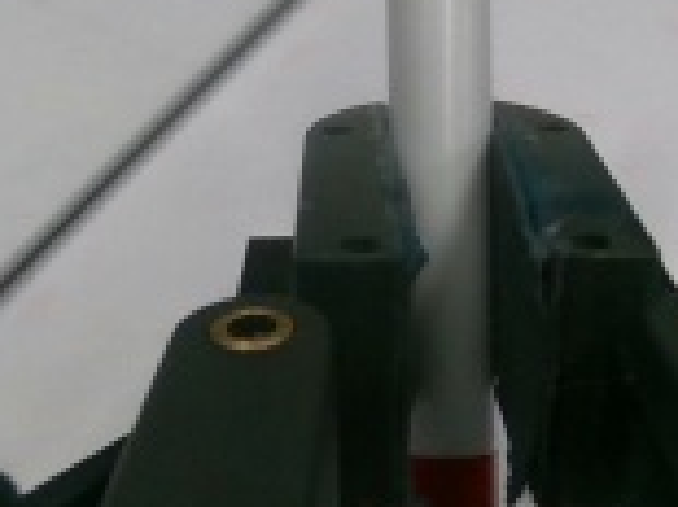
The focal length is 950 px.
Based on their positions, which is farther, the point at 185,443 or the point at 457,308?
the point at 457,308

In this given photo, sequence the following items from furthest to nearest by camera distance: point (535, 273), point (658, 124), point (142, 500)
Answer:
1. point (658, 124)
2. point (535, 273)
3. point (142, 500)

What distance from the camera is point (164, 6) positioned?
0.622ft

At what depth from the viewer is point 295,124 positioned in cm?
16.5

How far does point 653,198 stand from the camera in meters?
0.157

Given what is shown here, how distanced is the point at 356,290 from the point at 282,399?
16 millimetres

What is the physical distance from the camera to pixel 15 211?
15.6 cm

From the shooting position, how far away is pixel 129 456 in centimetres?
6.2

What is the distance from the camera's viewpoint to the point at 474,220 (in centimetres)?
10.0

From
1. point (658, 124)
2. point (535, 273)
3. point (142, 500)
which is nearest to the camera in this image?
point (142, 500)

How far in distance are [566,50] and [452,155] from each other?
9.2cm

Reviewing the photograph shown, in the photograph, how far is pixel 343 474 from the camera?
0.272 feet

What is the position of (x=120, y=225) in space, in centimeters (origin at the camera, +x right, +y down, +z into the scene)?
(-3.4, -0.4, 15.0)

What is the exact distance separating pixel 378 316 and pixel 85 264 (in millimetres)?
77

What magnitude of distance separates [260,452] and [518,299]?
36 mm

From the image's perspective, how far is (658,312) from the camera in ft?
0.249

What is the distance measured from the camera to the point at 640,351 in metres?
0.076

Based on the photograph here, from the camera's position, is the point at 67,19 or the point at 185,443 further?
the point at 67,19

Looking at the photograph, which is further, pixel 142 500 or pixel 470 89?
pixel 470 89

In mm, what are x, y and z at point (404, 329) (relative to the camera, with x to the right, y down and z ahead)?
(6, 7, 81)

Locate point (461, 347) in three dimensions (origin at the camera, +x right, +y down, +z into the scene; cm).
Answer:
(1.3, 1.0, 9.9)

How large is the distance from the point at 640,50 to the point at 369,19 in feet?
0.173
